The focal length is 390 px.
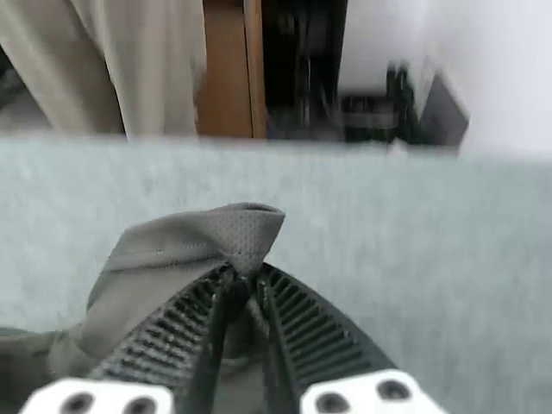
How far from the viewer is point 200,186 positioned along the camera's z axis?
0.471 meters

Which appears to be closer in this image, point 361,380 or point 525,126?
point 361,380

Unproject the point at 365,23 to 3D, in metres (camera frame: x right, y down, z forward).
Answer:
(0.293, -0.554, 1.222)

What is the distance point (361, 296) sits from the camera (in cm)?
35.3

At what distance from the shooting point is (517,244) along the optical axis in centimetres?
37.8

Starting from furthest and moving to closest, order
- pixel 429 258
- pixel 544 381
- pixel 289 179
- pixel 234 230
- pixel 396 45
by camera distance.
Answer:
pixel 396 45
pixel 289 179
pixel 429 258
pixel 544 381
pixel 234 230

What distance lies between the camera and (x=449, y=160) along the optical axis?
1.531 ft

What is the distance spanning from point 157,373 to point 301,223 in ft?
1.118

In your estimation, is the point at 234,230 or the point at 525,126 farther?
the point at 525,126

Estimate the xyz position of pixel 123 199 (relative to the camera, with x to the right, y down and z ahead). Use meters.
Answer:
(-0.173, -0.003, 0.463)

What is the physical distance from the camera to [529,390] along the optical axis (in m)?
0.288

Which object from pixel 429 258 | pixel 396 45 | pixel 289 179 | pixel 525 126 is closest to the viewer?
pixel 429 258

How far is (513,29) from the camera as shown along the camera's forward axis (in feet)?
2.449

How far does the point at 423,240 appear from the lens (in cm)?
39.1

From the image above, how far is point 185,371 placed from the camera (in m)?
0.086

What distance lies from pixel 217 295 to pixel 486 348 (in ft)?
0.941

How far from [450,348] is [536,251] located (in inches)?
5.52

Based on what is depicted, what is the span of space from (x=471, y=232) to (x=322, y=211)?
5.89 inches

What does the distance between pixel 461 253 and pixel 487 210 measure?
0.222 ft

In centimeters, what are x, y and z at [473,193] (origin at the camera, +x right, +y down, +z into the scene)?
(22.1, -0.9, 42.8)

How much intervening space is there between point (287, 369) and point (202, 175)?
1.351 feet

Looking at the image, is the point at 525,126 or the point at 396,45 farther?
the point at 396,45

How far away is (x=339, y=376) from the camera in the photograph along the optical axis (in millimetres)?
86
